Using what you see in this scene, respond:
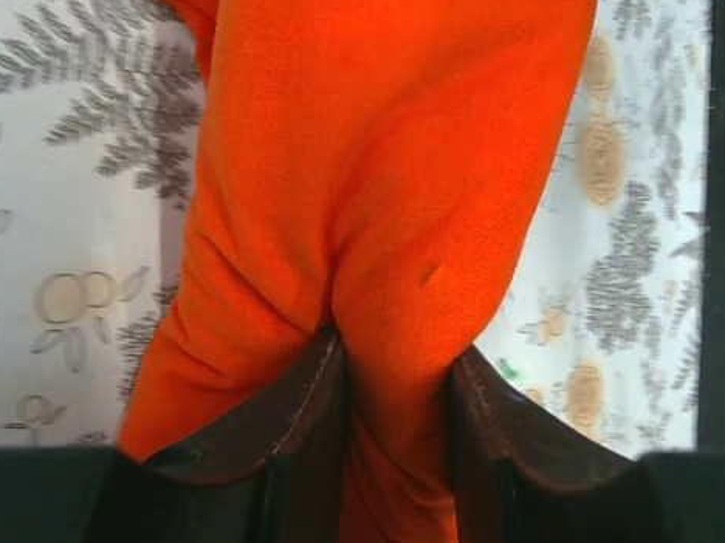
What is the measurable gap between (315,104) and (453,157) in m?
0.027

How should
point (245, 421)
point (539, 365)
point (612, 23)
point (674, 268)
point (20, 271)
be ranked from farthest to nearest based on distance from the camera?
point (674, 268)
point (612, 23)
point (539, 365)
point (20, 271)
point (245, 421)

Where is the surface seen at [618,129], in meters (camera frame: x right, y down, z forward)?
(0.119, -0.066, 0.275)

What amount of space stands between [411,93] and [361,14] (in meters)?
0.016

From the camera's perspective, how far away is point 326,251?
0.401 feet

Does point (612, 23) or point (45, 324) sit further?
point (612, 23)

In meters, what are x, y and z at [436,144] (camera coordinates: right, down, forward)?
(0.013, -0.023, 0.109)

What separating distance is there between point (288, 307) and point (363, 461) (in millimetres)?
36

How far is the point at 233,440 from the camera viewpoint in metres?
0.083

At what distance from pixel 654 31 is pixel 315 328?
261 millimetres

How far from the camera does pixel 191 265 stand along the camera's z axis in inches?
5.24

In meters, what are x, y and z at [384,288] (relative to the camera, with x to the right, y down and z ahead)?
(0.004, 0.003, 0.116)

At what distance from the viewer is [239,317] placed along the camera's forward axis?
5.17 inches

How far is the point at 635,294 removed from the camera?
0.953ft

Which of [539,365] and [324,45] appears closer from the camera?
[324,45]

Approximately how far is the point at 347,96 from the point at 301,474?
0.066 m

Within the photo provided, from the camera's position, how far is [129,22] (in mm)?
145

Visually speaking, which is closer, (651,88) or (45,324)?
(45,324)

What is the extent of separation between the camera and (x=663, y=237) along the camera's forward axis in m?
0.305

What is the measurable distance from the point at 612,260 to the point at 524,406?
20.4 centimetres

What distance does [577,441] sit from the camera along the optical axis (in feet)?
0.262

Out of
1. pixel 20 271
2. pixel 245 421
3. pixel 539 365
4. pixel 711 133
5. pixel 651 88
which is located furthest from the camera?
pixel 711 133

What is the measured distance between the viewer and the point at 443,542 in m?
0.127
